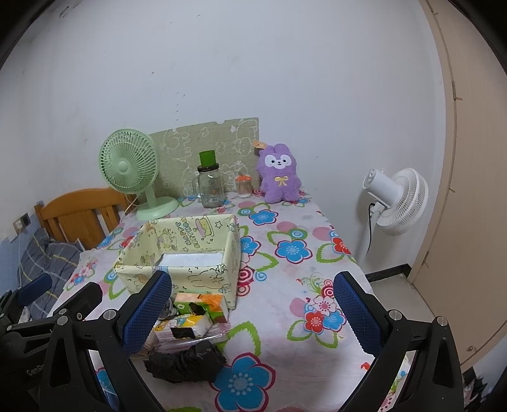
the yellow cartoon-print fabric box at [217, 232] vs the purple plush at [280, 183] nearer: yellow cartoon-print fabric box
the purple plush at [280, 183] grip opening (centimeters): 11.9
